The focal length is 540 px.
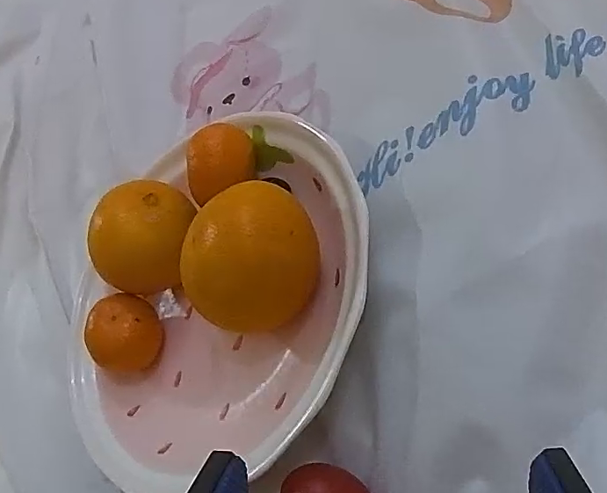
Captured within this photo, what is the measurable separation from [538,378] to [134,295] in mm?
206

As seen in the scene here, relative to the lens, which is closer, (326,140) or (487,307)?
(487,307)

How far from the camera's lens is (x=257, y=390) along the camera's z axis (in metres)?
0.237

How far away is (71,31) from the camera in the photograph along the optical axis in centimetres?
49.9

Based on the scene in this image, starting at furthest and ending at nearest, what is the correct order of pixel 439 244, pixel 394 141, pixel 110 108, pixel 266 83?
pixel 110 108 → pixel 266 83 → pixel 394 141 → pixel 439 244

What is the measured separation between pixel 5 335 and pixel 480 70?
1.167 ft

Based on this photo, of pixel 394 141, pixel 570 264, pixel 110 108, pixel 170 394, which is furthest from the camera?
pixel 110 108

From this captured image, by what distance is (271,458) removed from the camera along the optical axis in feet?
0.612

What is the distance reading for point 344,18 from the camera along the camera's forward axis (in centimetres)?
27.5

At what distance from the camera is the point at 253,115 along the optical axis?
0.272 metres

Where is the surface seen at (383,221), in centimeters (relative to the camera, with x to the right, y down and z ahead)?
(3.2, -1.0, 21.8)

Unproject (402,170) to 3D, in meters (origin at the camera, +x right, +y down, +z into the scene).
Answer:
(0.040, -0.032, 0.219)

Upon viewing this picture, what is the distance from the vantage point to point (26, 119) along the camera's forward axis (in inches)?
18.65

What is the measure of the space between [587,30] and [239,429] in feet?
0.755

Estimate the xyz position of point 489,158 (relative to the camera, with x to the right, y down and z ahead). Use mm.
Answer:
(70, -35, 197)

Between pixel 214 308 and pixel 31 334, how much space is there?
0.205 metres

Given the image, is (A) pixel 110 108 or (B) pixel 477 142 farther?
(A) pixel 110 108

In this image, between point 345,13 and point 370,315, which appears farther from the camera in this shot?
point 345,13

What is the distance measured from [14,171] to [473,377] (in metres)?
0.441

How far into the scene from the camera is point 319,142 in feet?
0.785

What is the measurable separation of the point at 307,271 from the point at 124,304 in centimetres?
11.2

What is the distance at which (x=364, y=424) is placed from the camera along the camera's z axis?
19.7 cm

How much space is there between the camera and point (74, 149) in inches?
15.65
